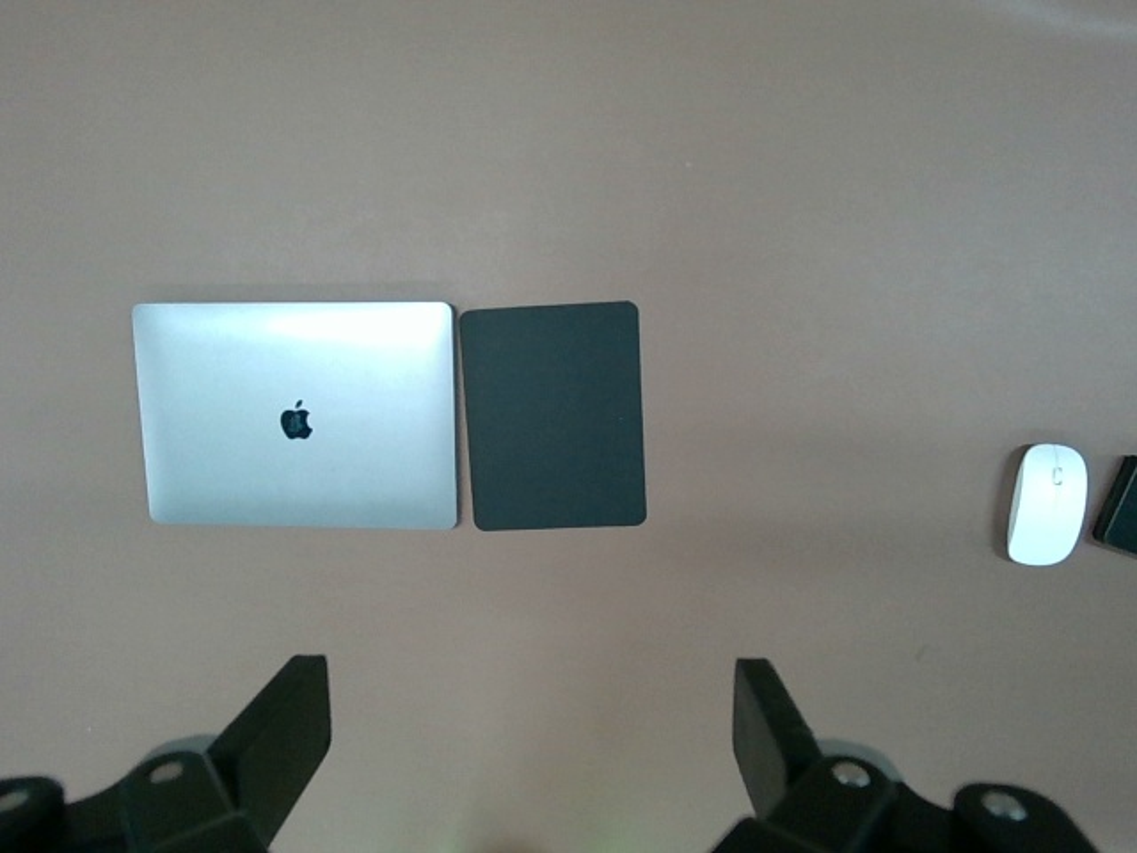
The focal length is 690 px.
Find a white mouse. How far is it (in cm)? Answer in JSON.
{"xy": [1049, 507], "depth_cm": 61.0}
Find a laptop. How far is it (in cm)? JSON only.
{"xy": [294, 416], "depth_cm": 64.3}
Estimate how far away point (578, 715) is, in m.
0.682
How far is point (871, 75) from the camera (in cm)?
58.8
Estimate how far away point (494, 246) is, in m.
0.621
